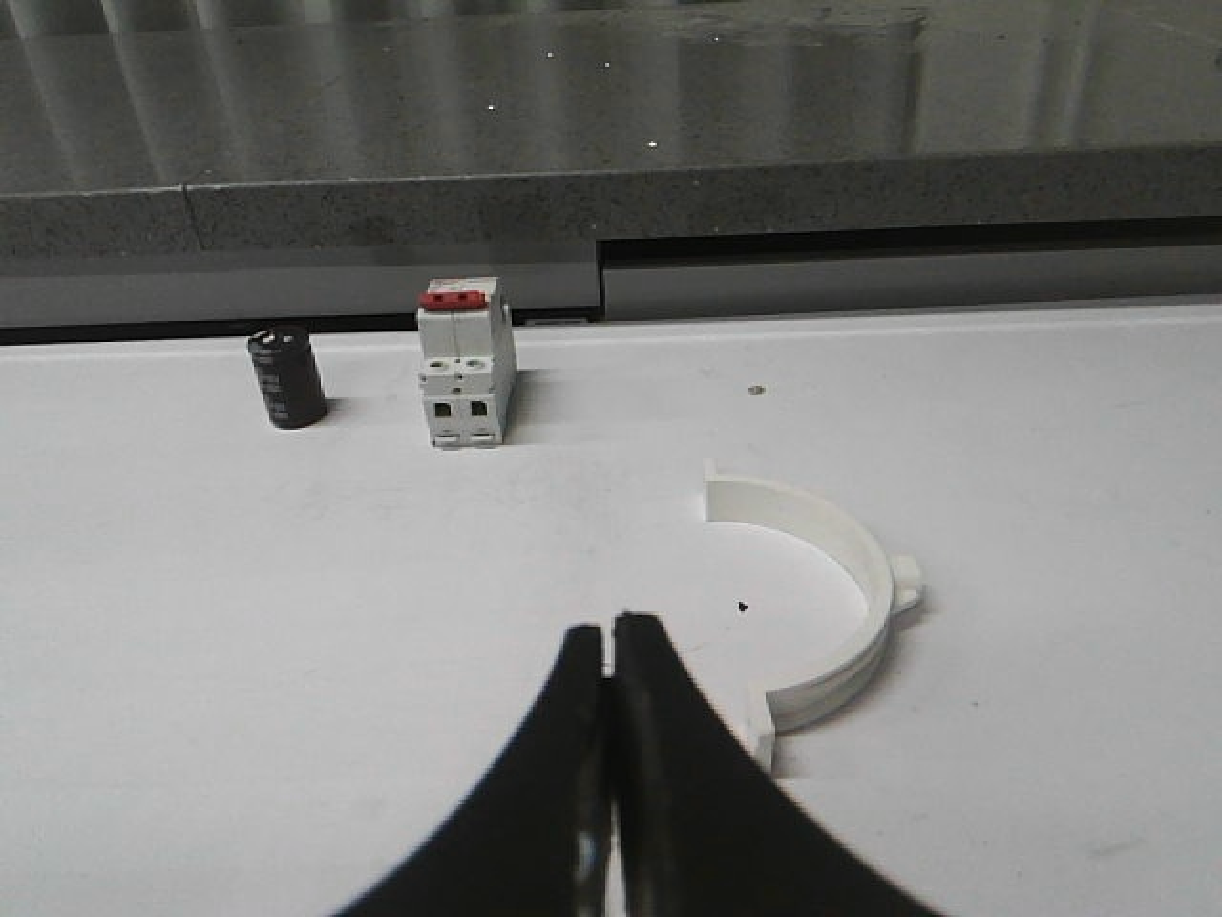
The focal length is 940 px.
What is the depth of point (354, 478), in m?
0.450
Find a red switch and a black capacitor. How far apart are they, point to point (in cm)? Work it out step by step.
Red switch: pixel (463, 365), depth ≈ 44.9 cm
Black capacitor: pixel (289, 375), depth ≈ 47.5 cm
Offset across the image ≈ 9.1 cm
Depth offset = 47.5 - 44.9 = 2.6 cm
Total distance = √(offset across the image² + depth offset²) = √(9.1² + 2.6²) = 9.5 cm
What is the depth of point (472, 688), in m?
0.334
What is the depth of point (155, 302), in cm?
59.0
